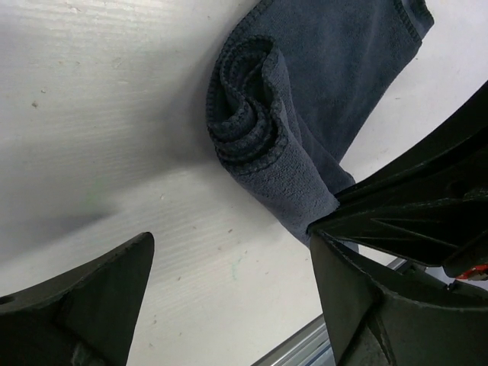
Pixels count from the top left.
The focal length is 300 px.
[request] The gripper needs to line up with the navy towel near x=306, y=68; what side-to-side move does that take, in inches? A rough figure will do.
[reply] 2 inches to the right.
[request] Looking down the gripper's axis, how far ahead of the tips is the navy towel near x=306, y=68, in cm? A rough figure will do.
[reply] Around 11 centimetres.
